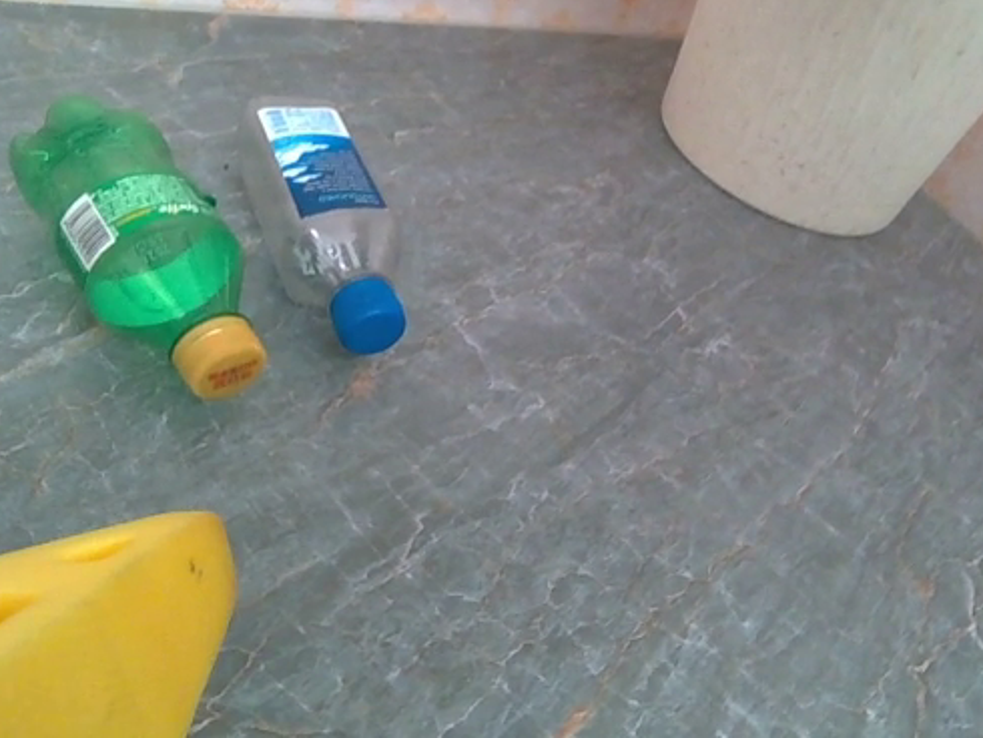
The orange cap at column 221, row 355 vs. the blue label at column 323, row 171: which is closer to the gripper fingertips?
The orange cap

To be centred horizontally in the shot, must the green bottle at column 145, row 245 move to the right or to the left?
Right

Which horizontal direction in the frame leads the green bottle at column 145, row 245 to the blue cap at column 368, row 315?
Right

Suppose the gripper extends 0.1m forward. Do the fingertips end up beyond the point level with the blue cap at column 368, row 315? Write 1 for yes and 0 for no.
0

